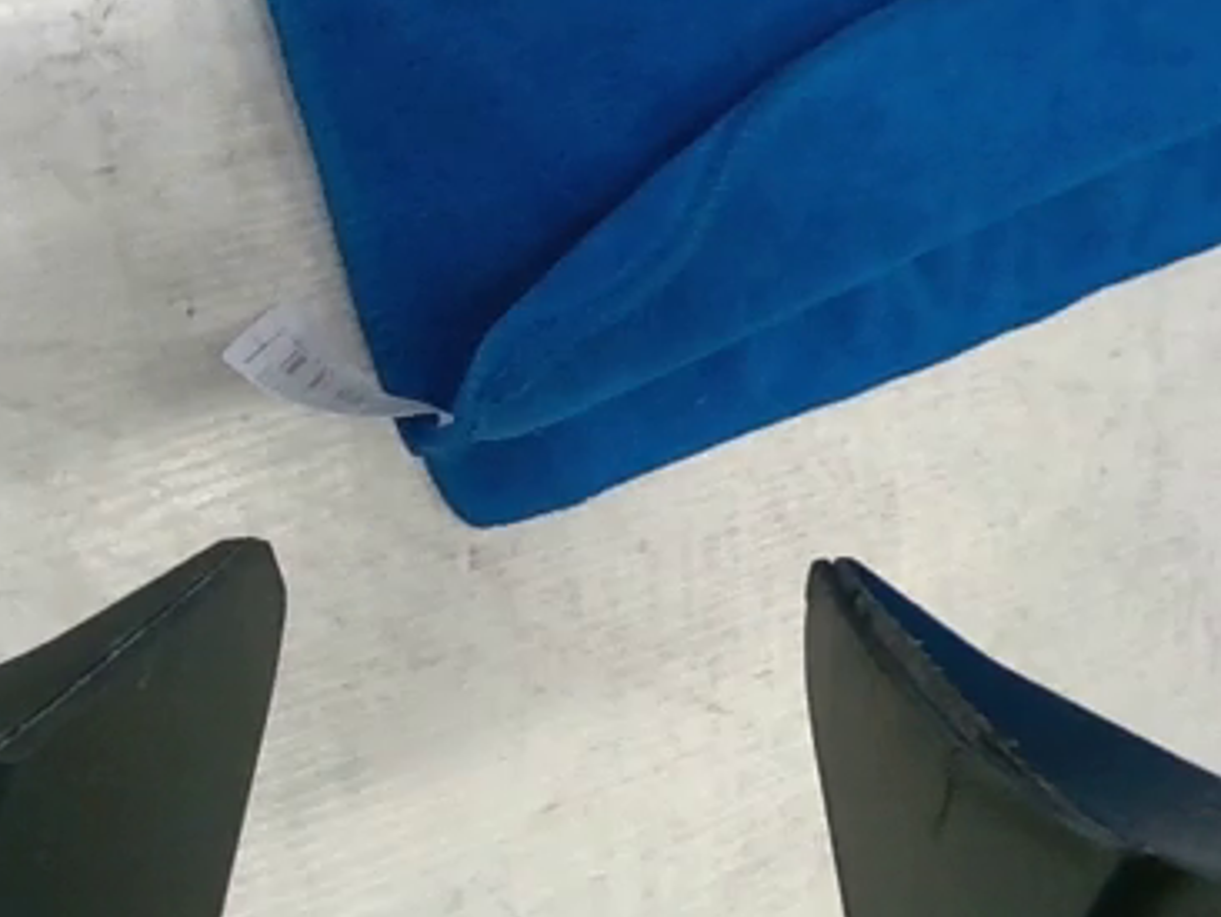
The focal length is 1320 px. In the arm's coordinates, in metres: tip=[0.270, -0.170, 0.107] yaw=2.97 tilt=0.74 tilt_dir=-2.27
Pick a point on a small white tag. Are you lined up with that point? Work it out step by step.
Small white tag: at (295, 358)
Where the gripper would land if lowered vertically: (335, 399)
Offset right in the picture ≈ -0.006 m
Offset up in the picture ≈ 0.008 m
Picture right, in the arm's axes = (cos(yaw), sin(yaw)) = (cos(2.97), sin(2.97)) = (-0.985, 0.171)
Picture up, in the arm's axes = (-sin(yaw), cos(yaw)) = (-0.171, -0.985)
Move = offset right × picture right + offset up × picture up = -0.006 × (-0.985, 0.171) + 0.008 × (-0.171, -0.985) = (0.005, -0.009) m
Goal = tip + move = (0.270, -0.170) + (0.005, -0.009) = (0.275, -0.179) m
Distance to move = √(0.005² + (-0.009)²) = 0.010 m
Lined up (within 0.02 m)? 0.010 < 0.02, so yes
